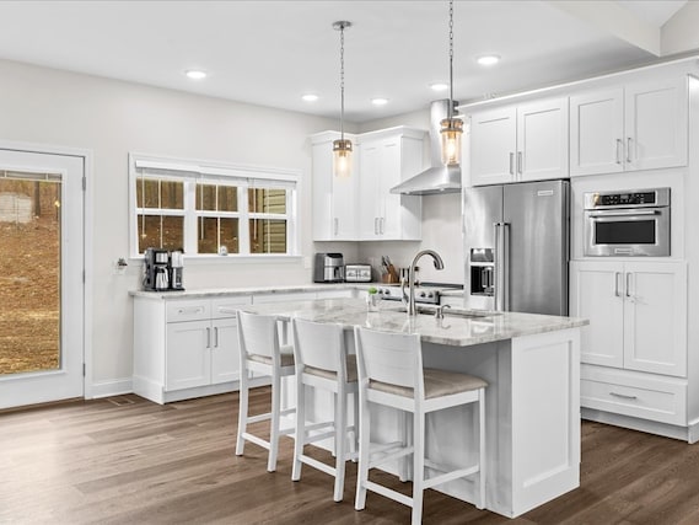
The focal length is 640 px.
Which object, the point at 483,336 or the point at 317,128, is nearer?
the point at 483,336

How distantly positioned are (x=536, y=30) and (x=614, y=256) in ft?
5.41

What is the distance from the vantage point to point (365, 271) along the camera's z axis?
695 centimetres

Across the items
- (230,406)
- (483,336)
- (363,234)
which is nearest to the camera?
(483,336)

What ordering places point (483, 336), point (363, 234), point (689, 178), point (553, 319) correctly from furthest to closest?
point (363, 234)
point (689, 178)
point (553, 319)
point (483, 336)

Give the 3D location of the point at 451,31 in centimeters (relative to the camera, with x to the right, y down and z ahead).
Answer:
(68, -154, 424)

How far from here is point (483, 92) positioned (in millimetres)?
5980

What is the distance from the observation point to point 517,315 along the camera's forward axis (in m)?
3.55

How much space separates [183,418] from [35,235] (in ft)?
6.18

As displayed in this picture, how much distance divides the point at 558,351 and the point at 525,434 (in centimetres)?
47

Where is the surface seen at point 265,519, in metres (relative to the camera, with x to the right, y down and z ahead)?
(-0.39, 1.19, 2.95)

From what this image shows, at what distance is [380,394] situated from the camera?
9.73 ft

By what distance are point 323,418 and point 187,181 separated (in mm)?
2957

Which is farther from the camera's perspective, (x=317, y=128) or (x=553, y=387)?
(x=317, y=128)

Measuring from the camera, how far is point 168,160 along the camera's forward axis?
226 inches

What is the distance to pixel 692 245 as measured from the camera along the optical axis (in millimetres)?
4184

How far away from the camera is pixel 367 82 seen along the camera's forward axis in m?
5.61

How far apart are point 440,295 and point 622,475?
231cm

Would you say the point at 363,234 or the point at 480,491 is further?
the point at 363,234

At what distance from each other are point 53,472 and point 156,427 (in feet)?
3.28

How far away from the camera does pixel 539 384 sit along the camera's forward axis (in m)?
3.11

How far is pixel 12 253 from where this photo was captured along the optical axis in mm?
4919

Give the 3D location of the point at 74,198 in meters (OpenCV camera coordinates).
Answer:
(-2.27, -0.53, 5.22)
